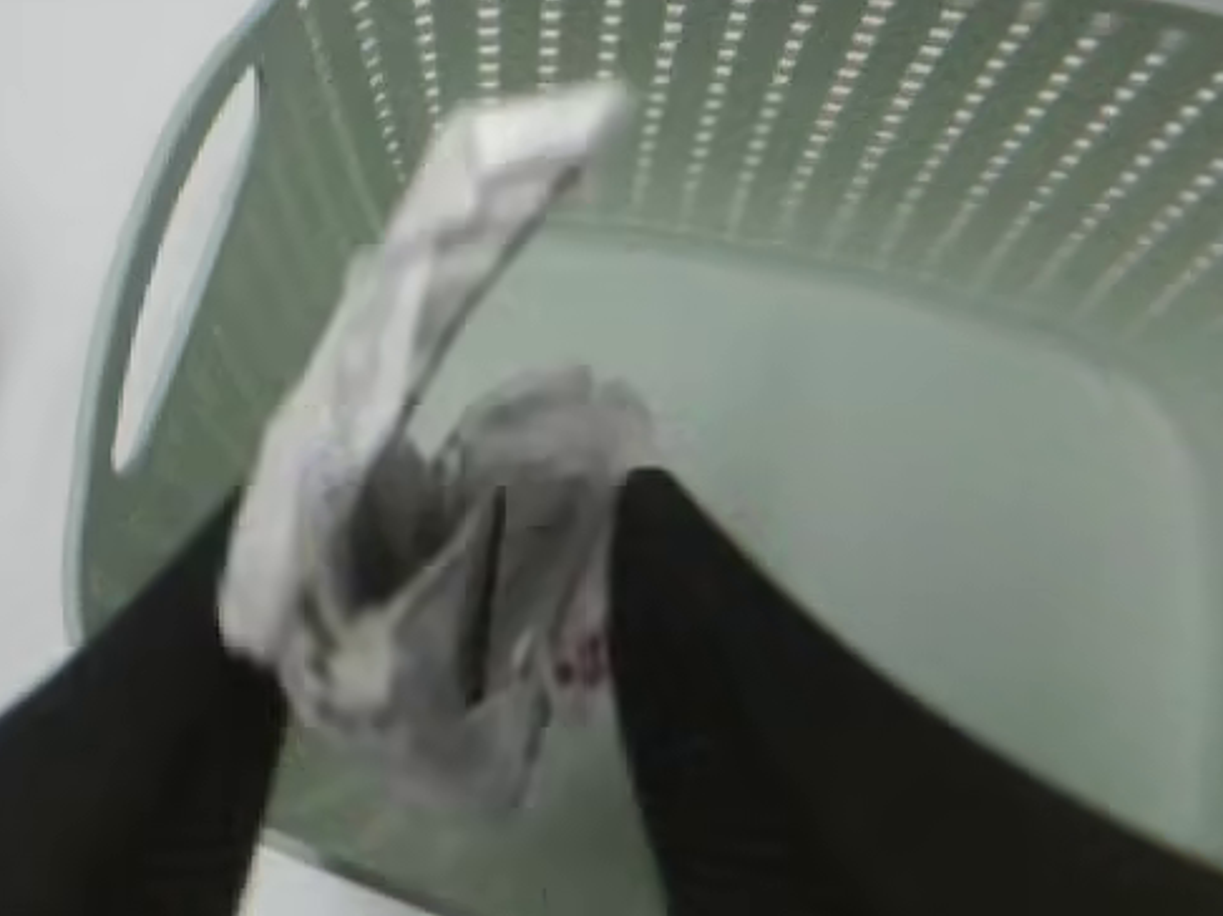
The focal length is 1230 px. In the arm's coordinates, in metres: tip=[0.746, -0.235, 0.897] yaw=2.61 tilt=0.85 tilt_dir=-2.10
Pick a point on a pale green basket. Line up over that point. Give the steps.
Pale green basket: at (922, 257)
Going straight down, the gripper lands at: (453, 711)
Error right in the picture: about 0.095 m
Error up in the picture: about 0.085 m
Picture right, in the arm's axes = (cos(yaw), sin(yaw)) = (cos(2.61), sin(2.61)) = (-0.862, 0.507)
Picture up, in the arm's axes = (-sin(yaw), cos(yaw)) = (-0.507, -0.862)
Move = error right * picture right + error up * picture up = 0.095 * (-0.862, 0.507) + 0.085 * (-0.507, -0.862) = (-0.125, -0.025) m
New position = tip + move = (0.746, -0.235) + (-0.125, -0.025) = (0.621, -0.260) m
Distance to move = sqrt((-0.125)^2 + (-0.025)^2) = 0.127 m
Lined up to begin with (within 0.02 m)? 0.127 >= 0.02, so no
